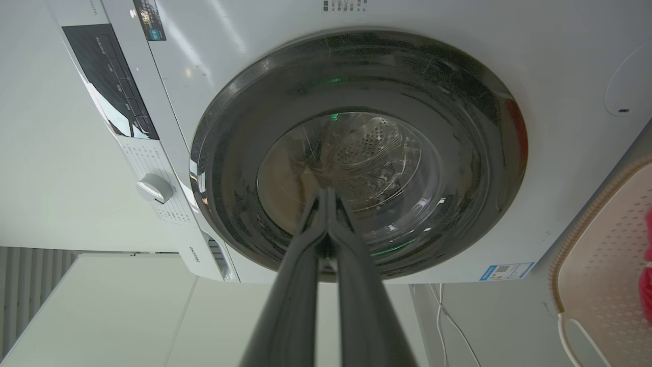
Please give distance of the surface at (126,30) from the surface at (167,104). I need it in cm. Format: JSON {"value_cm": 9.2}
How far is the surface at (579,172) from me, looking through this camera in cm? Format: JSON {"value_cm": 40.9}
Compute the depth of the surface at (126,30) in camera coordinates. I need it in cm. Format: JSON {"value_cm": 28.3}
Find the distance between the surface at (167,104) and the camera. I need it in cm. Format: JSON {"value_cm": 33.4}
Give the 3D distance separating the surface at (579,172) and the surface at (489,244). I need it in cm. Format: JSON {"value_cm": 20.2}
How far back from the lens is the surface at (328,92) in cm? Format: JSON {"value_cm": 27.8}
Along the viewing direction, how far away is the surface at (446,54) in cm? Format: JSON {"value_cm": 26.0}
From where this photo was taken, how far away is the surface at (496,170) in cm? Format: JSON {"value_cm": 34.6}
